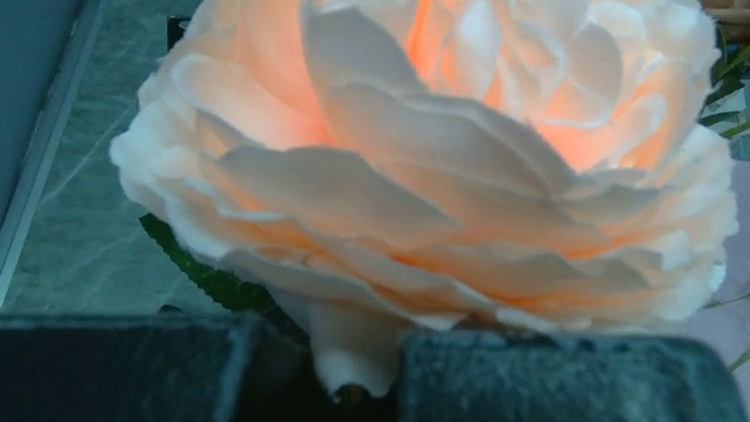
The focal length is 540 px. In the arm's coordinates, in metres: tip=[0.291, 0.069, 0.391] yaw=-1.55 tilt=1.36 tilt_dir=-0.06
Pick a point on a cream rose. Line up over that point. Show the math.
Cream rose: at (416, 145)
Spot straight below the gripper: (402, 225)
Gap right in the picture ≈ -0.023 m (as if seen from straight overhead; perspective puts the point's pixel right of the landing spot)
Gap up in the picture ≈ -0.018 m (as if seen from straight overhead; perspective puts the point's pixel above the landing spot)
Picture right, in the arm's axes = (cos(yaw), sin(yaw)) = (cos(-1.55), sin(-1.55)) = (0.021, -1.000)
Picture up, in the arm's axes = (-sin(yaw), cos(yaw)) = (1.000, 0.021)
Move = gap right × picture right + gap up × picture up = -0.023 × (0.021, -1.000) + (-0.018) × (1.000, 0.021) = (-0.018, 0.023) m
New position = tip + move = (0.291, 0.069) + (-0.018, 0.023) = (0.273, 0.092) m
Distance to move = √((-0.018)² + 0.023²) = 0.029 m
Lined up to begin with (within 0.02 m)? 0.029 ≥ 0.02, so no
